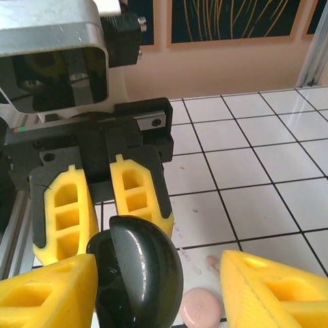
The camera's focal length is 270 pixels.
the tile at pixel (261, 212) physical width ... 9.4 centimeters
